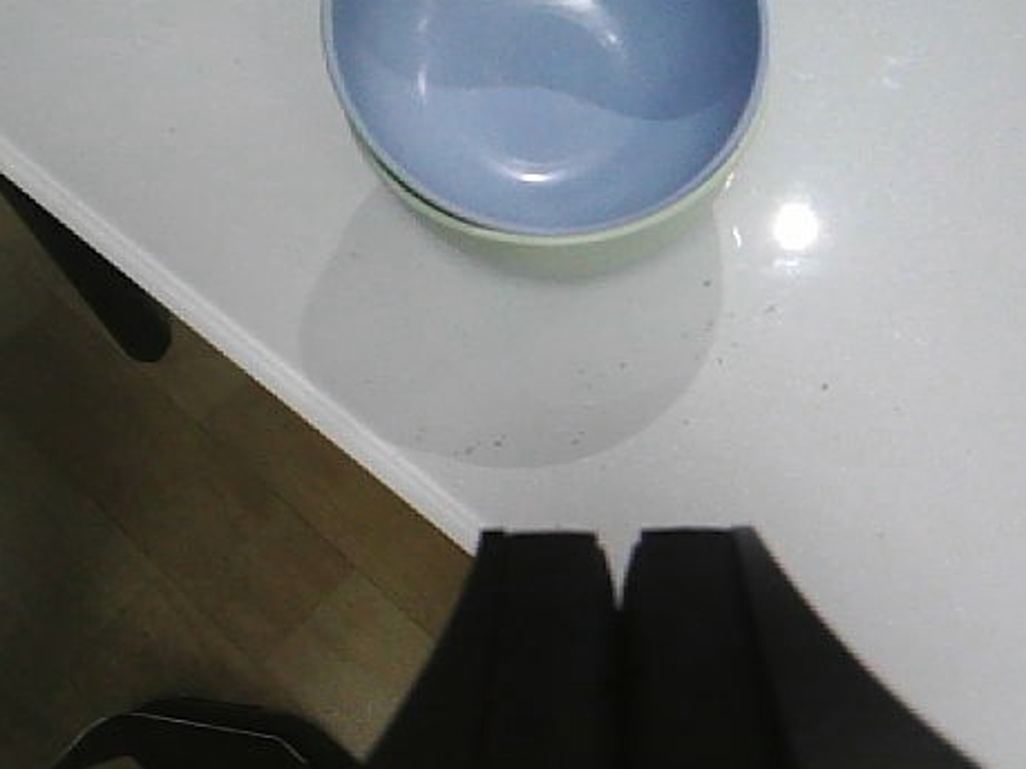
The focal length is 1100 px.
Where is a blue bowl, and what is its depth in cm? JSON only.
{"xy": [544, 12], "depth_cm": 39.1}
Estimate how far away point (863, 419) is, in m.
0.351
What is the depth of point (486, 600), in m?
0.098
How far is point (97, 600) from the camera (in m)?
1.149
